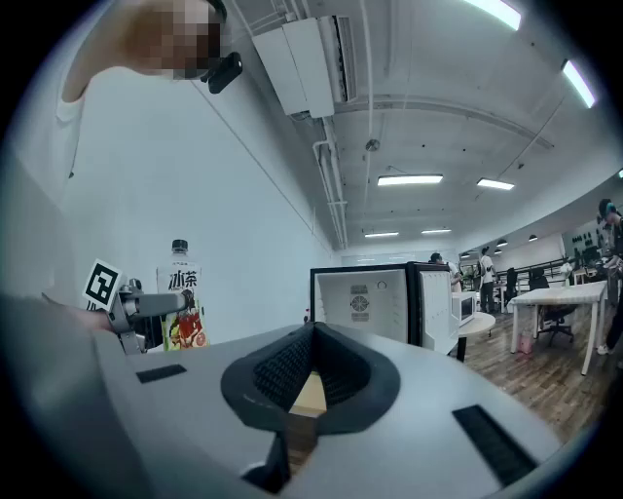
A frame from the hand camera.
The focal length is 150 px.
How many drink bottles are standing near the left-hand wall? Just one
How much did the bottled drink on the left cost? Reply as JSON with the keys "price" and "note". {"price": null, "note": "The photo doesn't show what the drink cost."}
Which has the larger distance to the camera, the spot at pixel (189, 217) or the white wall at (243, 194)? The white wall at (243, 194) is deeper.
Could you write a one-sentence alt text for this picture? A fisheye view from a gripper shows a bottled drink, a small open fridge-like box and a bright workspace with people in the background.
